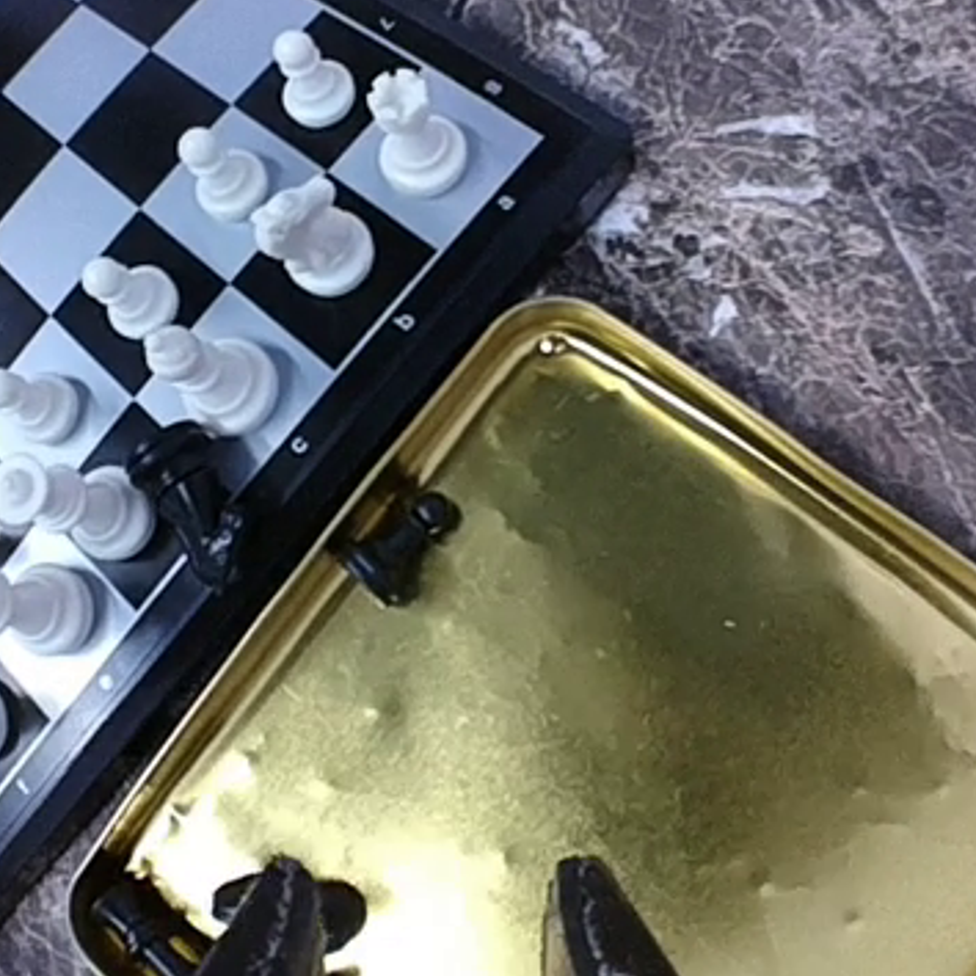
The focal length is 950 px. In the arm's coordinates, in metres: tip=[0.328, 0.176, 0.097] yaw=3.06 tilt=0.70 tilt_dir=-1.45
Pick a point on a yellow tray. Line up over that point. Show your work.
Yellow tray: at (685, 660)
Going straight down, the gripper lands at: (510, 786)
Offset right in the picture ≈ 0.035 m
Offset up in the picture ≈ 0.024 m
Picture right, in the arm's axes = (cos(yaw), sin(yaw)) = (cos(3.06), sin(3.06)) = (-0.997, 0.082)
Picture up, in the arm's axes = (-sin(yaw), cos(yaw)) = (-0.082, -0.997)
Move = offset right × picture right + offset up × picture up = 0.035 × (-0.997, 0.082) + 0.024 × (-0.082, -0.997) = (-0.037, -0.021) m
New position = tip + move = (0.328, 0.176) + (-0.037, -0.021) = (0.291, 0.155) m
Length of the move = √((-0.037)² + (-0.021)²) = 0.043 m
Already lined up (within 0.02 m)? 0.043 ≥ 0.02, so no
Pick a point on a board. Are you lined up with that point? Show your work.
Board: at (42, 26)
Going straight down, the gripper lands at: (510, 786)
Offset right in the picture ≈ -0.116 m
Offset up in the picture ≈ 0.184 m
Picture right, in the arm's axes = (cos(yaw), sin(yaw)) = (cos(3.06), sin(3.06)) = (-0.997, 0.082)
Picture up, in the arm's axes = (-sin(yaw), cos(yaw)) = (-0.082, -0.997)
Move = offset right × picture right + offset up × picture up = -0.116 × (-0.997, 0.082) + 0.184 × (-0.082, -0.997) = (0.101, -0.193) m
New position = tip + move = (0.328, 0.176) + (0.101, -0.193) = (0.429, -0.017) m
Length of the move = √(0.101² + (-0.193)²) = 0.218 m
Lined up (within 0.02 m)? 0.218 ≥ 0.02, so no
